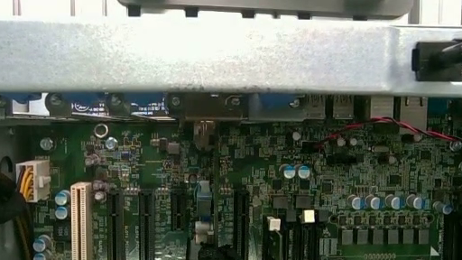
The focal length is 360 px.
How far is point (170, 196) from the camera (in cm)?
23.2
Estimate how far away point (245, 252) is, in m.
0.233
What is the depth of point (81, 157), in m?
0.229
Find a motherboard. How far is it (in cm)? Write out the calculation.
Pixel: (318, 203)
Opposite edges: (34, 210), (443, 228)
Size in the image = sqrt((443 - 34)^2 + (228 - 210)^2) = 409 px
Real size: about 27.3 cm
Distance = focal length * real size / size in the image = 360 * 27.3 / 409 = 24.0 cm
